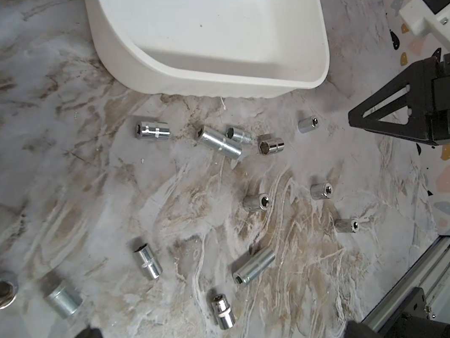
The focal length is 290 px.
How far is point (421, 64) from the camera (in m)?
0.262
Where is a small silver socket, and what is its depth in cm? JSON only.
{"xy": [321, 191], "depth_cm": 35.9}
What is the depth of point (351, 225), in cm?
37.5
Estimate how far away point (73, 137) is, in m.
0.214
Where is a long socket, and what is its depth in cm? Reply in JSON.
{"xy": [262, 258], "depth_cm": 28.8}
